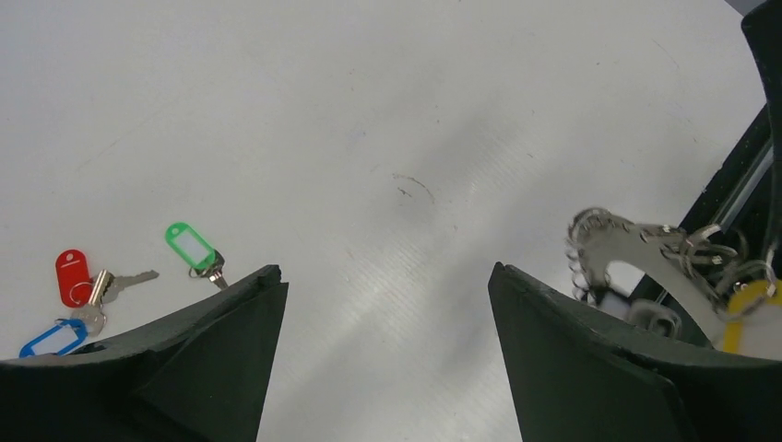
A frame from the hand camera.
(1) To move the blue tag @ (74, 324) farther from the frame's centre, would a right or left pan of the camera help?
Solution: right
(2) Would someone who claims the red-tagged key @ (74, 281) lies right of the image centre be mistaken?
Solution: yes
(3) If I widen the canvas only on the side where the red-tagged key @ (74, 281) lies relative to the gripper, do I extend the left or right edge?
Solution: left
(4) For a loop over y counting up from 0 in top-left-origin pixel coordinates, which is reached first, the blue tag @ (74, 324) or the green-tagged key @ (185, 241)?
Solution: the green-tagged key
